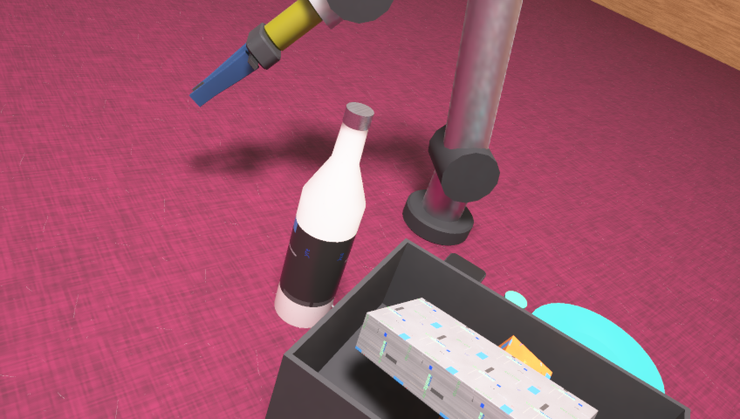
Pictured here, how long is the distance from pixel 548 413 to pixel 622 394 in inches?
7.52

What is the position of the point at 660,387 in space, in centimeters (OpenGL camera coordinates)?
(41.8, -25.6, -76.5)

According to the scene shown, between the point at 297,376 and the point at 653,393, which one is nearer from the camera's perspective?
the point at 297,376

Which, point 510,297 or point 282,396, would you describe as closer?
point 282,396

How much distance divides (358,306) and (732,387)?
25.09 inches

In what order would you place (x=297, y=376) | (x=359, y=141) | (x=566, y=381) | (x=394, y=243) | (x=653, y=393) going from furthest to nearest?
1. (x=394, y=243)
2. (x=566, y=381)
3. (x=653, y=393)
4. (x=359, y=141)
5. (x=297, y=376)

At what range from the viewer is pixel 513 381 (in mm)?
527

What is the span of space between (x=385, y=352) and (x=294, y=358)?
105mm

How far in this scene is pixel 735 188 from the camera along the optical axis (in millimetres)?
1554

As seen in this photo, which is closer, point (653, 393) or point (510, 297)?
point (653, 393)

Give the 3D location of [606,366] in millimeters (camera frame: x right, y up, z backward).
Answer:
(277, -183, -622)

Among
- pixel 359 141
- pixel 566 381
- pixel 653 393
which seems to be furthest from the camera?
pixel 566 381

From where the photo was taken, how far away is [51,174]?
0.79 m

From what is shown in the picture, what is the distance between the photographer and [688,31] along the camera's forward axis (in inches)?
133.80

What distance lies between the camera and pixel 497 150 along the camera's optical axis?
130.6 centimetres

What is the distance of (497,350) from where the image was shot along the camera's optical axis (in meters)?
0.58

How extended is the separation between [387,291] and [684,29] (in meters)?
3.57

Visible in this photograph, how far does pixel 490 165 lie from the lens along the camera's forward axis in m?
0.84

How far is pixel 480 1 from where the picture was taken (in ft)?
2.34

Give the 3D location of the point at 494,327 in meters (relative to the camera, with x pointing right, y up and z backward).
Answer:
(0.160, -0.152, -0.682)

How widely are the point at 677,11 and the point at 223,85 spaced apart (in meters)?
3.64

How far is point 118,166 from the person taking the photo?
851mm

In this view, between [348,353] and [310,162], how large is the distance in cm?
44.7
